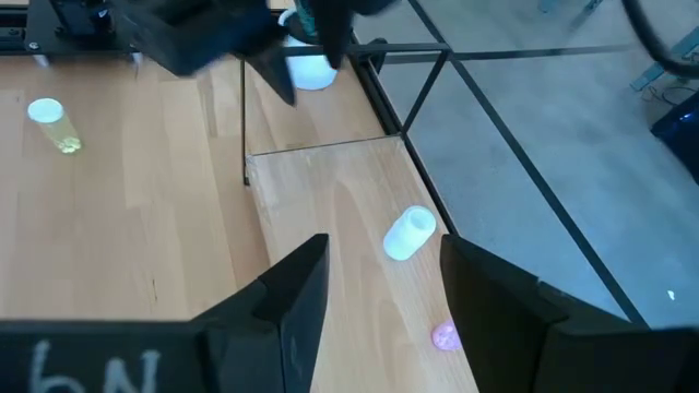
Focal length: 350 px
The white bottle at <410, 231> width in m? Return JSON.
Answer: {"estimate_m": 0.034}
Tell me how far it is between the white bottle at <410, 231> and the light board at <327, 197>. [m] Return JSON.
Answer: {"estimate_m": 0.104}
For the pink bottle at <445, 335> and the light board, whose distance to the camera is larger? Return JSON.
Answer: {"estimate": "light board"}
